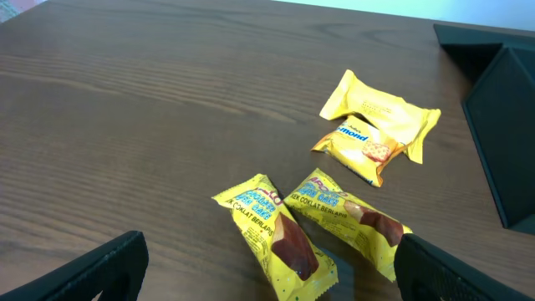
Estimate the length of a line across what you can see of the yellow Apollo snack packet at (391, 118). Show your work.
True size ≈ 10.9 cm
Opposite edges: (334, 91), (425, 135)
Size in the image = √((425 - 334)² + (135 - 91)²) = 101 px
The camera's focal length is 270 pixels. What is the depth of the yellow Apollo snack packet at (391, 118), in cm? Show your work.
Distance from the camera = focal length · true size / size in the image = 270 · 10.9 / 101 = 29.1 cm
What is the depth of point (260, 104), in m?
0.336
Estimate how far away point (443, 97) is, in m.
0.357
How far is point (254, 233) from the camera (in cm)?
20.1
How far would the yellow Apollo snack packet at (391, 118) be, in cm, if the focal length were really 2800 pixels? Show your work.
Distance from the camera = focal length · true size / size in the image = 2800 · 10.9 / 101 = 302.2 cm
